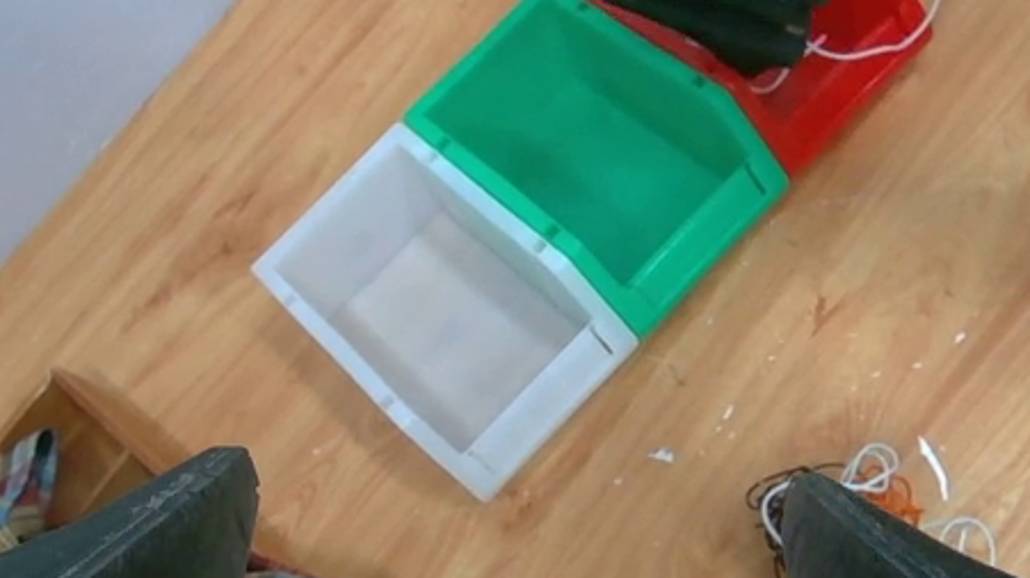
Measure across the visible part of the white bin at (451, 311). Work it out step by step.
Actual span: about 18.6 cm
Edge pixels: (328, 189), (563, 423)
Span in the image = sqrt((563 - 328)^2 + (423 - 189)^2) = 332 px
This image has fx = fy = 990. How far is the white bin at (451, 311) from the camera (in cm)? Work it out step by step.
Depth = focal length * actual span / span in the image = 990 * 18.6 / 332 = 55.5 cm
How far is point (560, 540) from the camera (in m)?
0.53
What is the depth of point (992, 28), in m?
0.57
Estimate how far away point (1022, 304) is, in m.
0.51
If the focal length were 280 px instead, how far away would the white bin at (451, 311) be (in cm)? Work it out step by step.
Depth = focal length * actual span / span in the image = 280 * 18.6 / 332 = 15.7 cm
